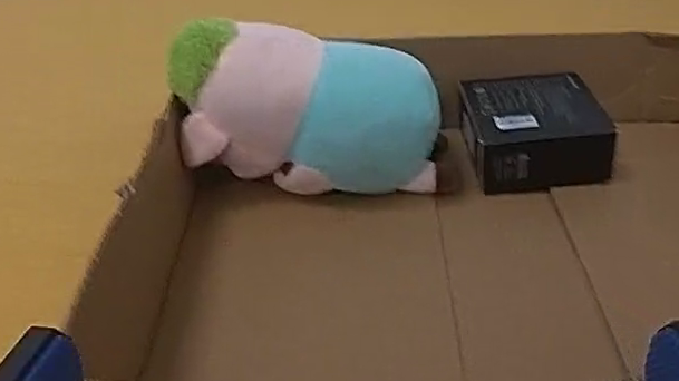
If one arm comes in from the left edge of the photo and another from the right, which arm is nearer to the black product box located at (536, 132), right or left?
right
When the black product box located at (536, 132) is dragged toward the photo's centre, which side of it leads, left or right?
left
